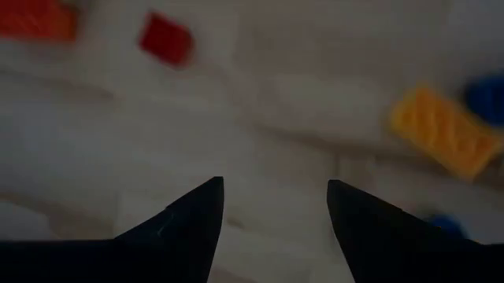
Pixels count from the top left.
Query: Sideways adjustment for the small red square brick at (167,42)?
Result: Left 7.9 cm.
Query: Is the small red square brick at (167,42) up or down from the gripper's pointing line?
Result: Up.
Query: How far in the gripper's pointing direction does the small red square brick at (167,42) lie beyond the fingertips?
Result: 12.0 cm.
